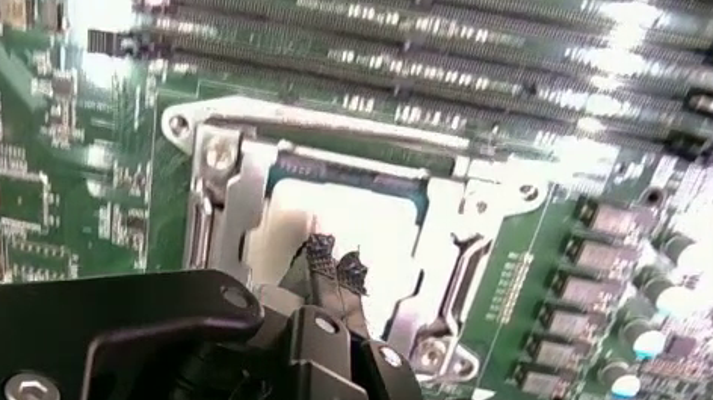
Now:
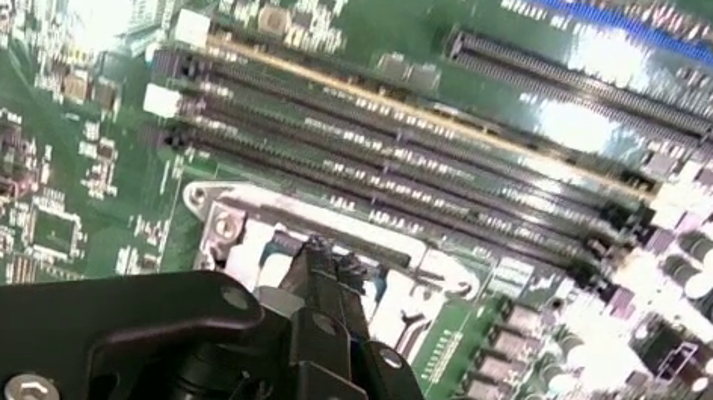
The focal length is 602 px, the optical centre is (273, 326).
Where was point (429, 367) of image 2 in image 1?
[496, 303]
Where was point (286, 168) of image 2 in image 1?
[282, 66]
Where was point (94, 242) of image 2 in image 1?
[68, 204]
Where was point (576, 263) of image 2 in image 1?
[675, 135]
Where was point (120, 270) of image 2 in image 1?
[103, 235]
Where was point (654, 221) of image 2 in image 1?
out of view
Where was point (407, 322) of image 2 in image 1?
[460, 247]
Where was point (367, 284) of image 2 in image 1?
[404, 203]
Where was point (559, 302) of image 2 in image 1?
[657, 194]
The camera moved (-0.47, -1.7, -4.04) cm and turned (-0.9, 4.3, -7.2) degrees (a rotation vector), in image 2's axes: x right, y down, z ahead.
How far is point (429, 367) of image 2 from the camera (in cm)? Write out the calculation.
In image 1: (496, 303)
Lens distortion: small
Without the rotation = (496, 303) rotated by (0.9, -4.3, 7.2) degrees = (448, 319)
Parallax in y = 319 - 367 = -48 px
Pixels from centre = 319 - 326 = -7 px
Depth = (focal length * move down - pixels from centre * move ahead) / parallax = (602 * (-1.7) - (-7) * (-4.04)) / (-48) = (-1023.4 - 28.28) / (-48) = -1051.68 / (-48) = 21.9 cm
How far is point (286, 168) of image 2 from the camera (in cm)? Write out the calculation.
In image 1: (282, 66)
Lens distortion: small
Without the rotation = (282, 66) rotated by (0.9, -4.3, 7.2) degrees = (270, 55)
Parallax in y = 55 - 168 = -113 px
Pixels from centre = 55 - 326 = -271 px
Depth = (focal length * move down - pixels from centre * move ahead) / parallax = (602 * (-1.7) - (-271) * (-4.04)) / (-113) = (-1023.4 - 1094.84) / (-113) = -2118.24 / (-113) = 18.7 cm
